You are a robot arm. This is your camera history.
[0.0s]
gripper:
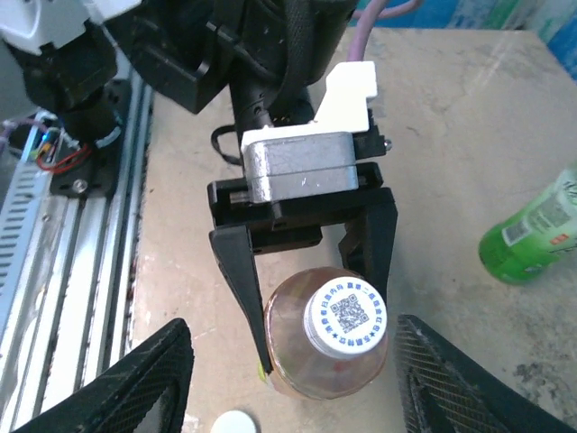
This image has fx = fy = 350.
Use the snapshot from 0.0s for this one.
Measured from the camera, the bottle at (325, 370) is 0.158 metres away.
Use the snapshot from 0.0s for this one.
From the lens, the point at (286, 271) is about 0.385 metres away.
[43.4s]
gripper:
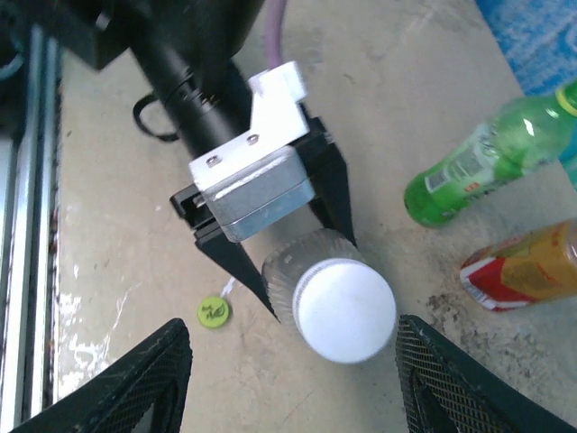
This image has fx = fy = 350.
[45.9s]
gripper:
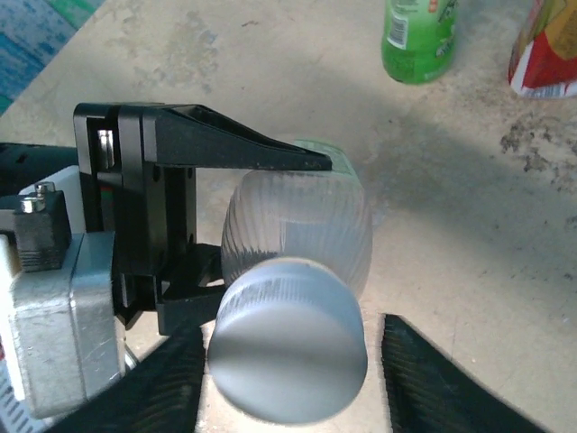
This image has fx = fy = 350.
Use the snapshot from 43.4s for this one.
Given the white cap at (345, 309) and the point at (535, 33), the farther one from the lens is the point at (535, 33).
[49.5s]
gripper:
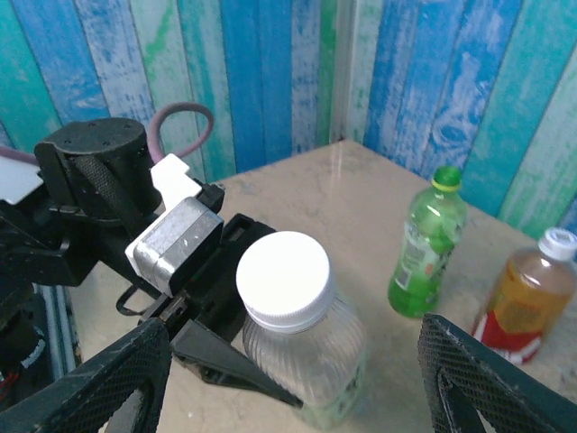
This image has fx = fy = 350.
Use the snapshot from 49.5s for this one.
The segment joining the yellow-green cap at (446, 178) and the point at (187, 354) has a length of 0.316 metres.
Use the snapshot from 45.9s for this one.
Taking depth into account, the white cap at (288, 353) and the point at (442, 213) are 0.271 metres apart.
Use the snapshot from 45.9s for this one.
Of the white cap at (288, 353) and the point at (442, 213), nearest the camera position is the white cap at (288, 353).
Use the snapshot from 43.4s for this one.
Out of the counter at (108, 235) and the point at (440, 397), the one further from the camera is the counter at (108, 235).
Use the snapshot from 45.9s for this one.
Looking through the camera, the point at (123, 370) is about 0.100 metres away.
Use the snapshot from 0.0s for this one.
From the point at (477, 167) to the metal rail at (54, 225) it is 0.538 metres.
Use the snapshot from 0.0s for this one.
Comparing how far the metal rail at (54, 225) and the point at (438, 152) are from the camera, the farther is the point at (438, 152).
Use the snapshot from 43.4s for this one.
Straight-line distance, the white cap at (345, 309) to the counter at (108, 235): 0.289 metres.
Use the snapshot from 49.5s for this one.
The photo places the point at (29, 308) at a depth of 0.499 metres.
